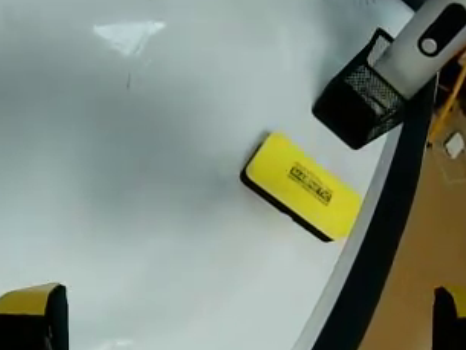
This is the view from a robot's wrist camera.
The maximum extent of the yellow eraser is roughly 11 cm.
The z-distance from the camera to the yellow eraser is 27 cm.
